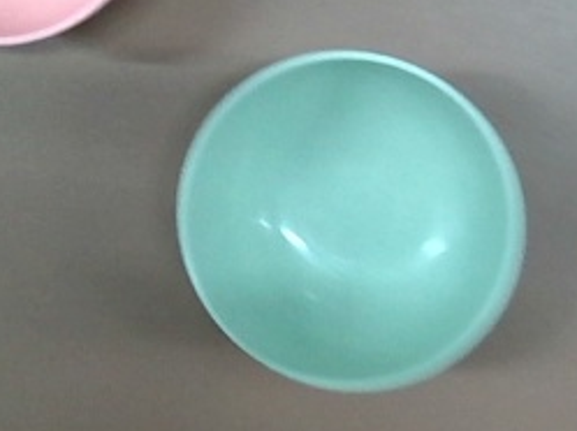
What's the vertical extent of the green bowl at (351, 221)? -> Around 4.2 centimetres
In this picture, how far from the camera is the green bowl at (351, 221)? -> Around 40.5 centimetres
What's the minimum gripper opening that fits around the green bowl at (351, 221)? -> Around 14.1 centimetres
